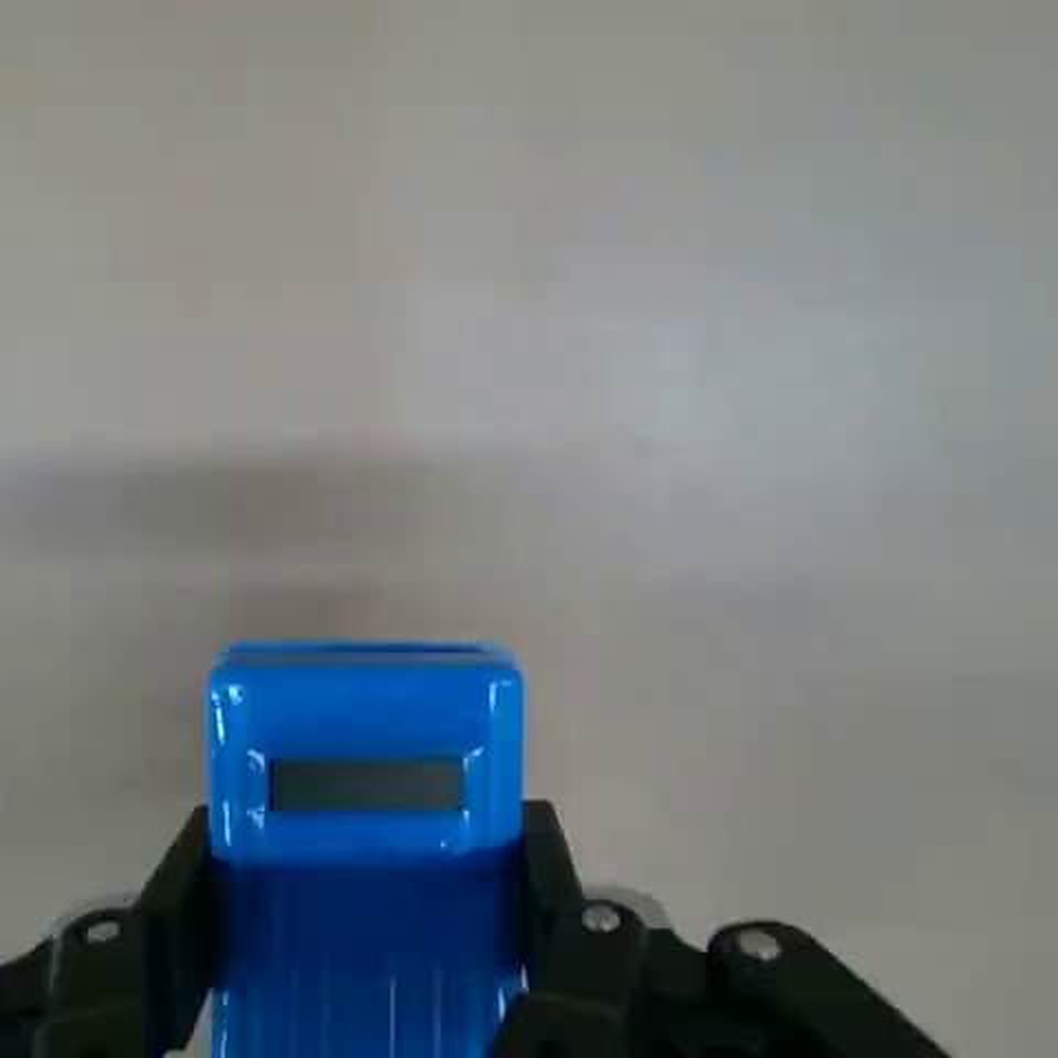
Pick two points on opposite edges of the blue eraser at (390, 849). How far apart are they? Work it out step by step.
Actual size ~ 4.8 cm
Edge pixels: (212, 849), (519, 849)
Size in the image = 519 - 212 = 307 px
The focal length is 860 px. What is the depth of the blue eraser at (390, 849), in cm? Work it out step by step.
Depth = focal length * actual size / size in the image = 860 * 4.8 / 307 = 13.4 cm
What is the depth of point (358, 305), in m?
0.280
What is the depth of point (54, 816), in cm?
30.2
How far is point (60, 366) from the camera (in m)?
0.287
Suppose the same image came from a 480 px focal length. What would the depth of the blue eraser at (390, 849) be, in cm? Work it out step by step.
Depth = focal length * actual size / size in the image = 480 * 4.8 / 307 = 7.5 cm
